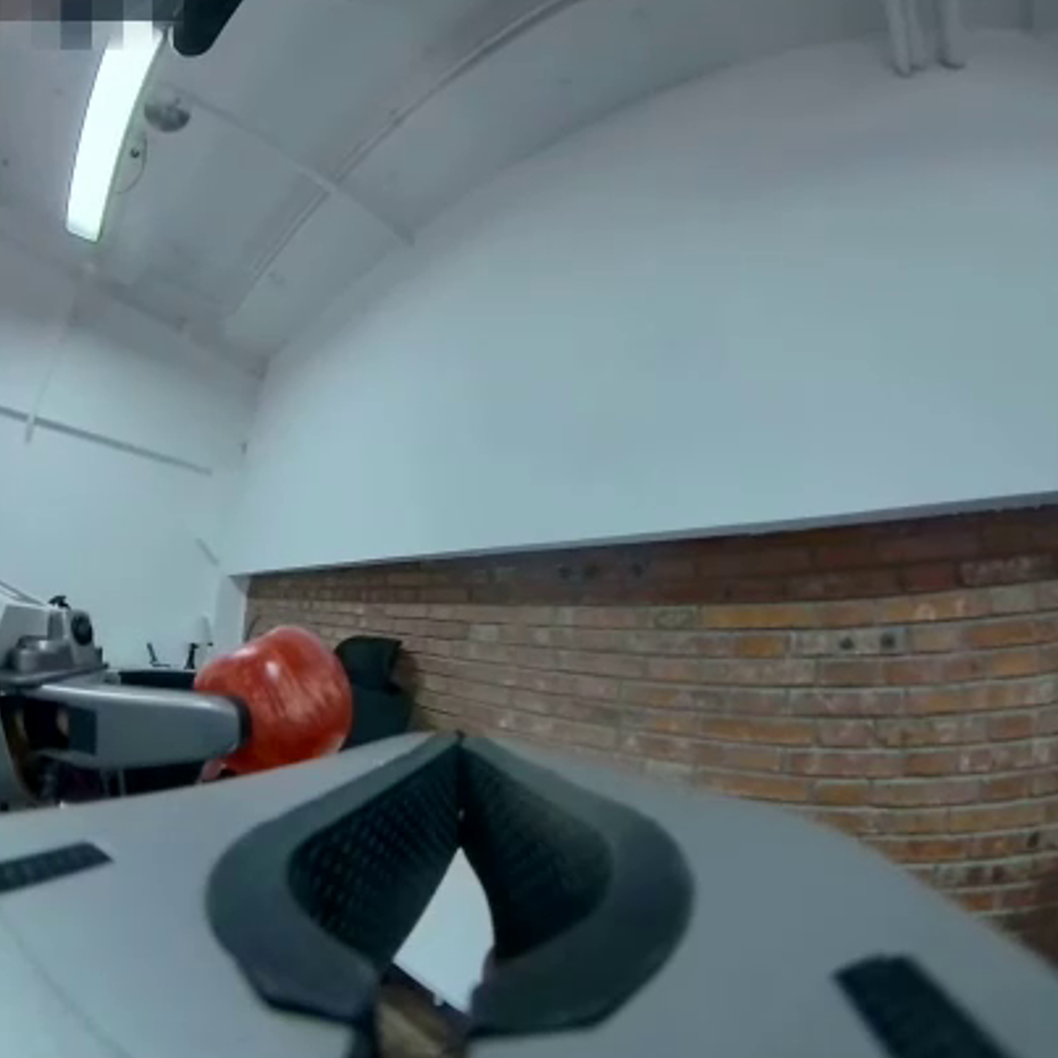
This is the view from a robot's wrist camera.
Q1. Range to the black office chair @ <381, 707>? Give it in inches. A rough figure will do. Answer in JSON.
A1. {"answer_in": 45}

